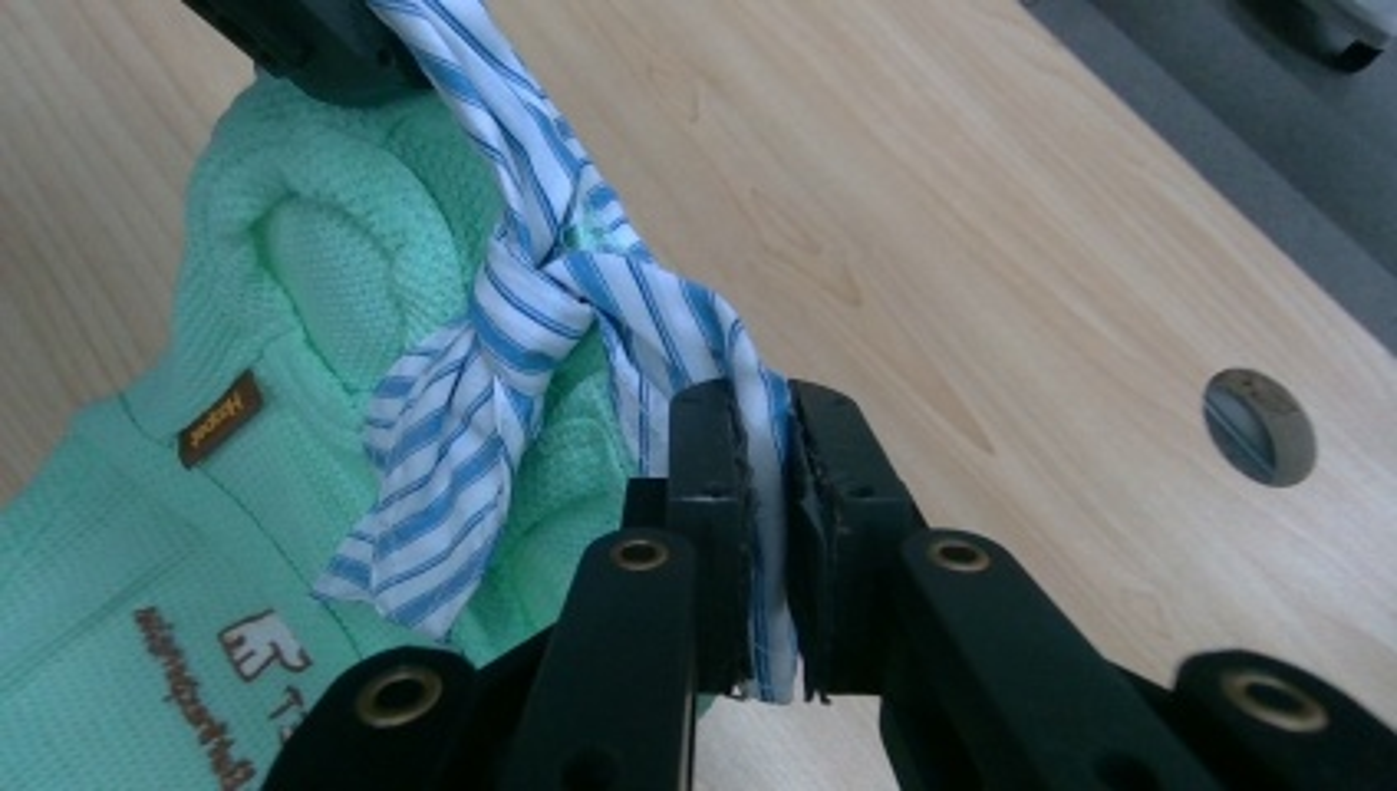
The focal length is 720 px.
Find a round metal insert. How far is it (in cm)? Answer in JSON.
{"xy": [1260, 426], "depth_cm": 27.7}
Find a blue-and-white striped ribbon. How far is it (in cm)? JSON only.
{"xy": [528, 311], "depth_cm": 9.5}
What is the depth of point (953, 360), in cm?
26.2
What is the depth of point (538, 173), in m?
0.097
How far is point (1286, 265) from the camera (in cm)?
30.9
